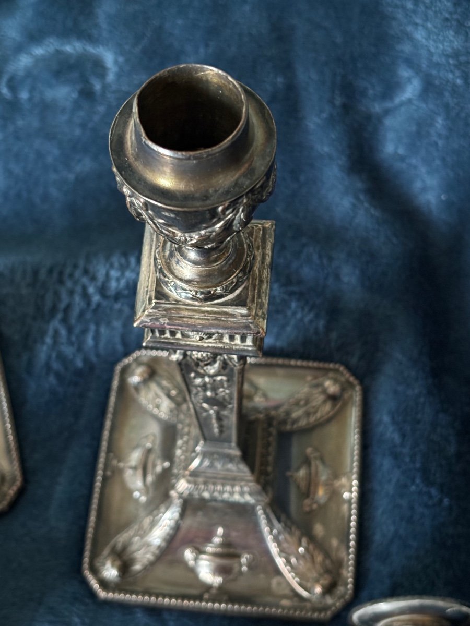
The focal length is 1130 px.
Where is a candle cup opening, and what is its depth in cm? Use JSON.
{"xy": [190, 109], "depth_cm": 26.4}
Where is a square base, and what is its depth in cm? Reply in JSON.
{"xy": [232, 525], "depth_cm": 38.3}
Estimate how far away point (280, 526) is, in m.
0.381
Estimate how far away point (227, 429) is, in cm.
35.7
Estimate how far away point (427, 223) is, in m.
0.412
